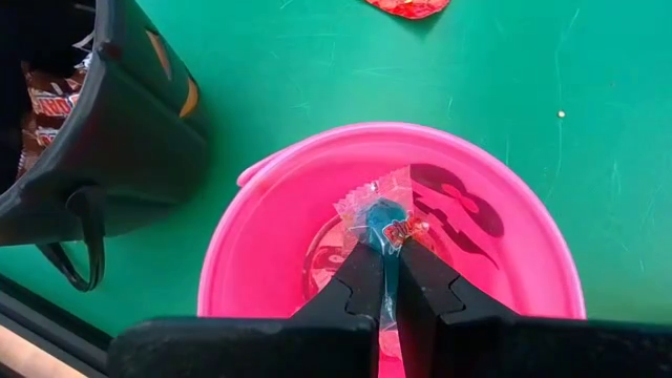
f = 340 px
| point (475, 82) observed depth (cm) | 26.0 |
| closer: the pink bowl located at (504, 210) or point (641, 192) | pink bowl located at (504, 210) |
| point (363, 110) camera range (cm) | 26.3 |
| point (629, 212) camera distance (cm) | 23.5 |
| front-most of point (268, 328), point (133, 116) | point (268, 328) |
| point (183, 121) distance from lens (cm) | 20.3 |
